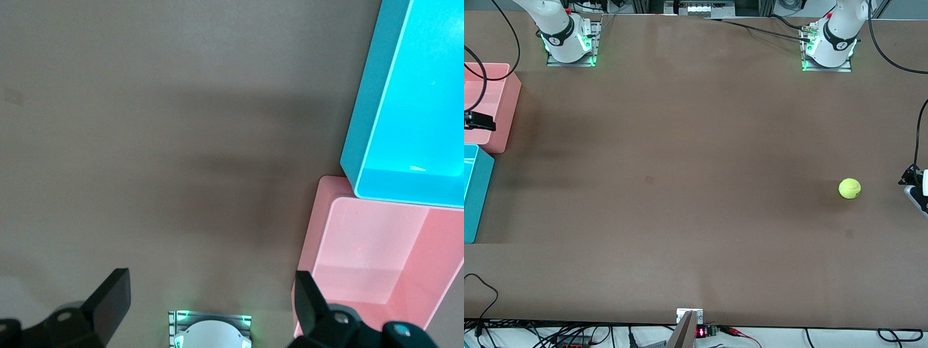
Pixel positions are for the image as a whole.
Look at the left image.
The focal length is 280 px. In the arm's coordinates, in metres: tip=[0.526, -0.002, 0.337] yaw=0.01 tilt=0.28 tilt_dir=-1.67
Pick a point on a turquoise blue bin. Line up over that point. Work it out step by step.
Turquoise blue bin: pixel (377, 108)
Where the gripper would land: (230, 133)
Offset right in the image ≈ 0.193 m
Offset up in the image ≈ 0.057 m
Image right, in the arm's axes = (cos(yaw), sin(yaw)) = (cos(0.01), sin(0.01)) = (1.000, 0.010)
Image up, in the arm's axes = (-sin(yaw), cos(yaw)) = (-0.010, 1.000)
Move = offset right × image right + offset up × image up = 0.193 × (1.000, 0.010) + 0.057 × (-0.010, 1.000) = (0.192, 0.059) m
New position = tip + move = (0.526, -0.002) + (0.192, 0.059) = (0.718, 0.057) m
Length of the move = √(0.192² + 0.059²) = 0.201 m
Lined up to begin with (within 0.02 m)? 0.201 ≥ 0.02, so no
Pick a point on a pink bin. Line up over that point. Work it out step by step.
Pink bin: pixel (318, 239)
Where the gripper would land: (230, 133)
Offset right in the image ≈ 0.146 m
Offset up in the image ≈ -0.162 m
Image right, in the arm's axes = (cos(yaw), sin(yaw)) = (cos(0.01), sin(0.01)) = (1.000, 0.010)
Image up, in the arm's axes = (-sin(yaw), cos(yaw)) = (-0.010, 1.000)
Move = offset right × image right + offset up × image up = 0.146 × (1.000, 0.010) + (-0.162) × (-0.010, 1.000) = (0.148, -0.161) m
New position = tip + move = (0.526, -0.002) + (0.148, -0.161) = (0.674, -0.163) m
Length of the move = √(0.148² + (-0.161)²) = 0.219 m
Lined up to begin with (within 0.02 m)? 0.219 ≥ 0.02, so no
